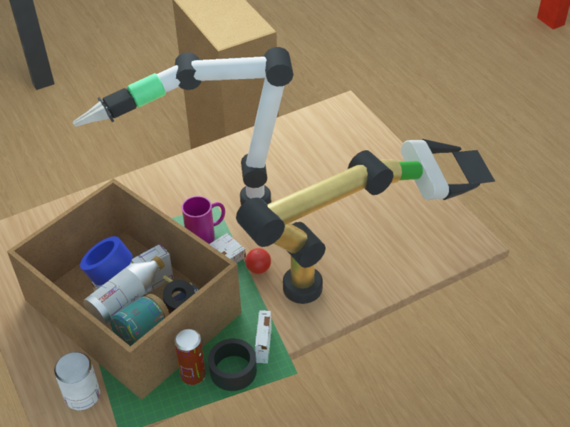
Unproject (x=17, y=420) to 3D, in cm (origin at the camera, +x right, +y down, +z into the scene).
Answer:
(-87.7, 68.1, 284.8)

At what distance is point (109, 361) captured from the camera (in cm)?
180.9

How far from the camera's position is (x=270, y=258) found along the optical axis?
2018 mm

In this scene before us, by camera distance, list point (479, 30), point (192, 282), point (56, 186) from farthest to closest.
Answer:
1. point (479, 30)
2. point (56, 186)
3. point (192, 282)

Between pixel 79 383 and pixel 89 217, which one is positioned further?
pixel 89 217

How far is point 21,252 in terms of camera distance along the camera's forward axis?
189.1 cm

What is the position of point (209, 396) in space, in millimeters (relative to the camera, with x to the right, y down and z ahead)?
(-158, 380, 1808)

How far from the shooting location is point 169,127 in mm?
3864

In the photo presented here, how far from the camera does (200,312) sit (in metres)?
1.81

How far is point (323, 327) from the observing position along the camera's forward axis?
192.5 cm

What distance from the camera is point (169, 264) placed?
198.4 centimetres

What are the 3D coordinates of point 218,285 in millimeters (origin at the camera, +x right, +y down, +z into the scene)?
(-139, 150, 1816)

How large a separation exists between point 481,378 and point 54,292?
165.6 cm

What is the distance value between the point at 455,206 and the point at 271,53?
634mm

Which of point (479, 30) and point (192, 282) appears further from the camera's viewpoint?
point (479, 30)

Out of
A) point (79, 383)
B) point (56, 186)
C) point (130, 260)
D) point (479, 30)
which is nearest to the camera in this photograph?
point (79, 383)

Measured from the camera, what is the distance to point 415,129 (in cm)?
382.6

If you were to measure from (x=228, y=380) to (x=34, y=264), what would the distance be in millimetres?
523

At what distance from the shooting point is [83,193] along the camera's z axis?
7.320 ft

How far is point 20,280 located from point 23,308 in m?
0.08

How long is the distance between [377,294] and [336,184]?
1.020ft

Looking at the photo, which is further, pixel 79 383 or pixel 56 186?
pixel 56 186

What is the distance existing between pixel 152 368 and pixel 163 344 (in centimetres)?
5.8
